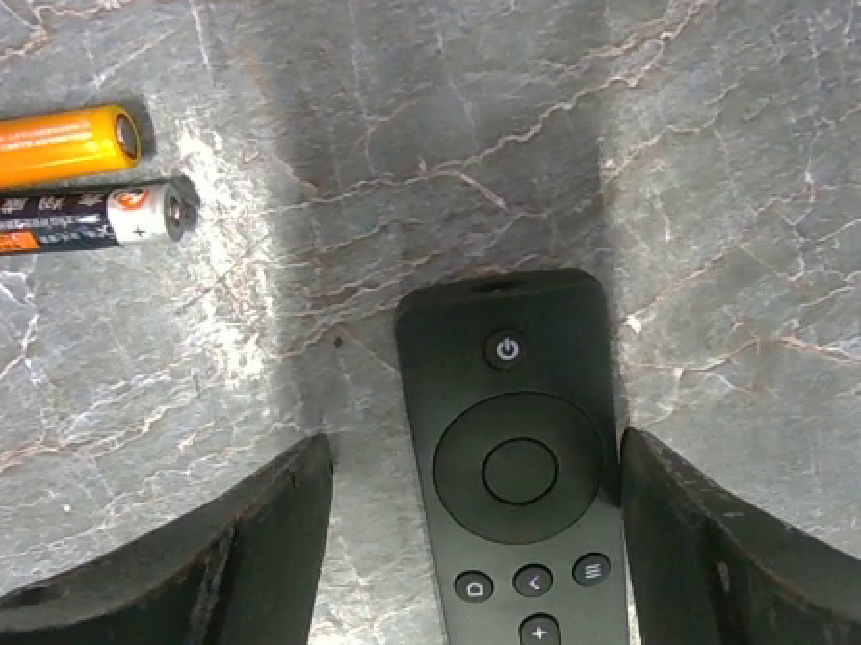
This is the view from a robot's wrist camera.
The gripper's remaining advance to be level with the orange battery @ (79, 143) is 2.1 cm.
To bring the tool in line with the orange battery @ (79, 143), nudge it left.
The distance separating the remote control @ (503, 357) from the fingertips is 2.7 cm.
